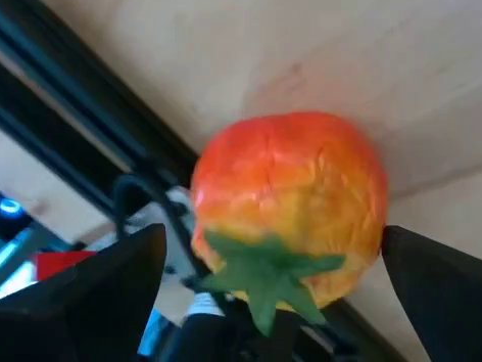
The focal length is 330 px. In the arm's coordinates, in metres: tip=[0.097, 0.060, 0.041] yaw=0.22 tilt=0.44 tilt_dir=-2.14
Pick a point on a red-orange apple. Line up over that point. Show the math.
Red-orange apple: at (289, 202)
Going straight down, the gripper lands at: (304, 158)
Gap right in the image ≈ 0.004 m
Gap up in the image ≈ 0.022 m (measured parallel to the ground, though from here the point appears below the landing spot)
Image right, in the arm's axes = (cos(yaw), sin(yaw)) = (cos(0.22), sin(0.22)) = (0.976, 0.218)
Image up, in the arm's axes = (-sin(yaw), cos(yaw)) = (-0.218, 0.976)
Move = gap right * image right + gap up * image up = 0.004 * (0.976, 0.218) + 0.022 * (-0.218, 0.976) = (-0.001, 0.022) m
Target = tip + move = (0.097, 0.060) + (-0.001, 0.022) = (0.096, 0.082) m
Distance to move = sqrt((-0.001)^2 + 0.022^2) = 0.022 m
Lined up before the move (within 0.02 m)? 0.022 >= 0.02, so no
